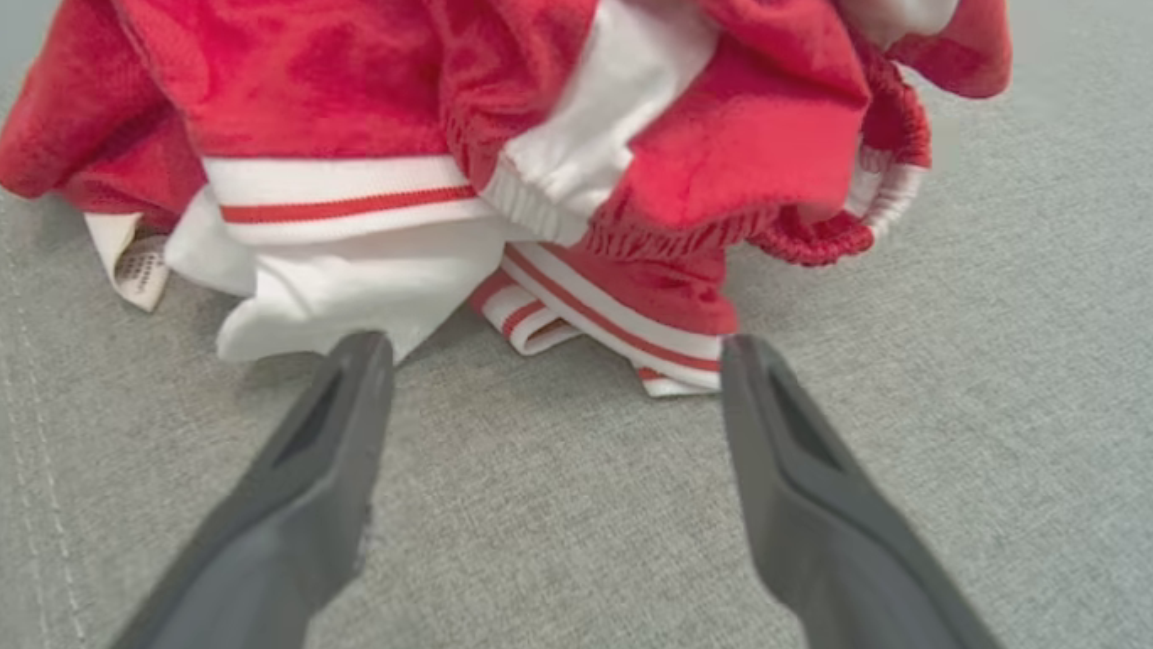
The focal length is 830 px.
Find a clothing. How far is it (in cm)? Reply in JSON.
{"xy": [523, 37], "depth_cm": 14.3}
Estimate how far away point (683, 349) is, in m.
0.192
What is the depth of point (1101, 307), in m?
0.268
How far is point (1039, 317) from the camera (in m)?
0.257
